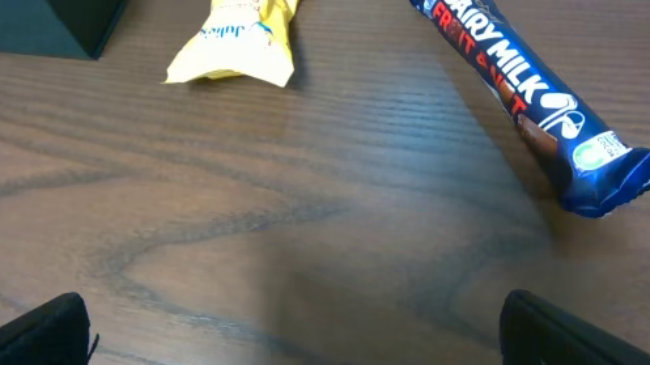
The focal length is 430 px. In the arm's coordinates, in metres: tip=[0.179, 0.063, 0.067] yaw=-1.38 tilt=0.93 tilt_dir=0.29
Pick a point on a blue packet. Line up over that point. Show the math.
Blue packet: at (600, 172)
Spot straight below the gripper: (315, 356)
Error right in the picture ≈ 0.110 m
Error up in the picture ≈ 0.059 m
Picture right, in the arm's axes = (cos(yaw), sin(yaw)) = (cos(-1.38), sin(-1.38)) = (0.190, -0.982)
Picture up, in the arm's axes = (-sin(yaw), cos(yaw)) = (0.982, 0.190)
Move = error right * picture right + error up * picture up = 0.110 * (0.190, -0.982) + 0.059 * (0.982, 0.190) = (0.079, -0.097) m
New position = tip + move = (0.179, 0.063) + (0.079, -0.097) = (0.258, -0.034) m
Length of the move = sqrt(0.079^2 + (-0.097)^2) = 0.125 m
Lined up already (within 0.02 m)? 0.125 >= 0.02, so no
